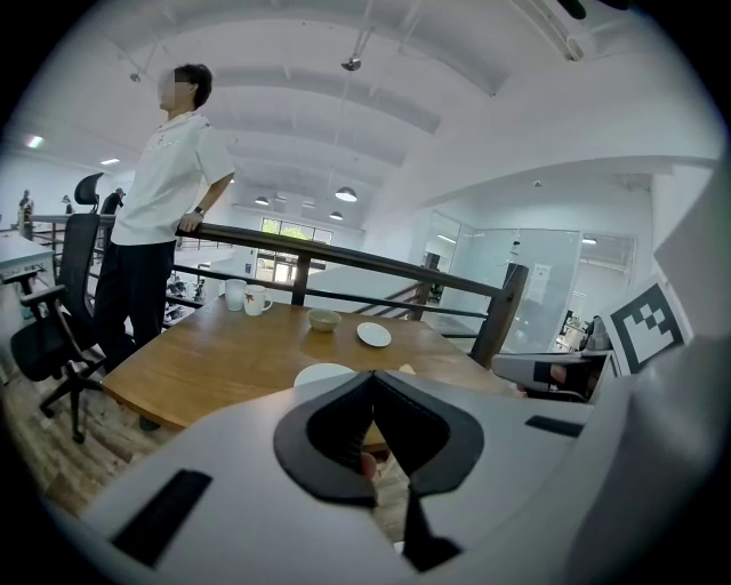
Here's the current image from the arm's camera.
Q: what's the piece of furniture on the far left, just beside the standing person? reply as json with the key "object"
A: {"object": "office chair"}
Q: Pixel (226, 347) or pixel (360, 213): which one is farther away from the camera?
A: Pixel (360, 213) sits farther back.
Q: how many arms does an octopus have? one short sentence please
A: an octopus has eight arms.
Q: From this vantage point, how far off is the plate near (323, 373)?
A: Depth: 36.6 cm.
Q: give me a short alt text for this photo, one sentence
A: a gripper's view of a table with mugs and dishes while a person in a white shirt leans on a railing in a bright indoor space.
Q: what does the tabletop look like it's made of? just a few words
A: brown wood, or wood-look
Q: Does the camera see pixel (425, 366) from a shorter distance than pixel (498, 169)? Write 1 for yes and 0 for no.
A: 1
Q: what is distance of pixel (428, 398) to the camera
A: I'd estimate 7.1 cm.
